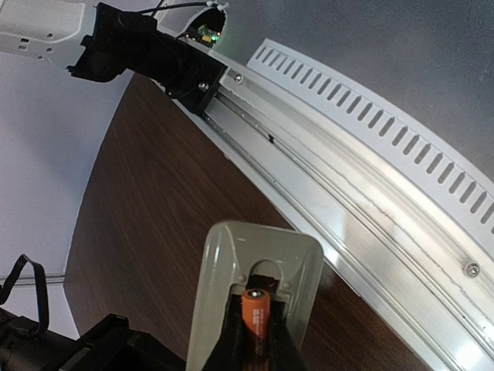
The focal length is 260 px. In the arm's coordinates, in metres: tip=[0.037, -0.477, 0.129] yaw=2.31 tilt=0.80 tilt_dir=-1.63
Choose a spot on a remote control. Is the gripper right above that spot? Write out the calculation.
Remote control: pixel (224, 270)
Going straight down, the gripper lands at: (344, 275)
Offset right in the picture ≈ -0.008 m
Offset up in the picture ≈ 0.024 m
Picture right, in the arm's axes = (cos(yaw), sin(yaw)) = (cos(2.31), sin(2.31)) = (-0.674, 0.739)
Picture up, in the arm's axes = (-sin(yaw), cos(yaw)) = (-0.739, -0.674)
Move = offset right * picture right + offset up * picture up = -0.008 * (-0.674, 0.739) + 0.024 * (-0.739, -0.674) = (-0.012, -0.022) m
New position = tip + move = (0.037, -0.477) + (-0.012, -0.022) = (0.025, -0.499) m
Distance to move = sqrt((-0.012)^2 + (-0.022)^2) = 0.025 m
Lined up (within 0.02 m)? 0.025 >= 0.02, so no
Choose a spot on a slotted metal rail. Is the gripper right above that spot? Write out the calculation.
Slotted metal rail: pixel (370, 193)
Going straight down, the gripper lands at: (344, 275)
Offset right in the picture ≈ 0.021 m
Offset up in the picture ≈ 0.063 m
Picture right, in the arm's axes = (cos(yaw), sin(yaw)) = (cos(2.31), sin(2.31)) = (-0.674, 0.739)
Picture up, in the arm's axes = (-sin(yaw), cos(yaw)) = (-0.739, -0.674)
Move = offset right * picture right + offset up * picture up = 0.021 * (-0.674, 0.739) + 0.063 * (-0.739, -0.674) = (-0.061, -0.027) m
New position = tip + move = (0.037, -0.477) + (-0.061, -0.027) = (-0.024, -0.504) m
Distance to move = sqrt((-0.061)^2 + (-0.027)^2) = 0.067 m
Lined up (within 0.02 m)? 0.067 >= 0.02, so no
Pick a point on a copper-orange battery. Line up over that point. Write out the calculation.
Copper-orange battery: pixel (256, 304)
Going straight down, the gripper lands at: (344, 275)
Offset right in the picture ≈ 0.008 m, after correcting for the viewing angle (in raw pixels, the point is left of the landing spot)
Offset up in the picture ≈ 0.015 m, after correcting for the viewing angle (in raw pixels, the point is below the landing spot)
Picture right, in the arm's axes = (cos(yaw), sin(yaw)) = (cos(2.31), sin(2.31)) = (-0.674, 0.739)
Picture up, in the arm's axes = (-sin(yaw), cos(yaw)) = (-0.739, -0.674)
Move = offset right * picture right + offset up * picture up = 0.008 * (-0.674, 0.739) + 0.015 * (-0.739, -0.674) = (-0.016, -0.004) m
New position = tip + move = (0.037, -0.477) + (-0.016, -0.004) = (0.021, -0.481) m
Distance to move = sqrt((-0.016)^2 + (-0.004)^2) = 0.016 m
Lined up before the move (within 0.02 m)? 0.016 < 0.02, so yes
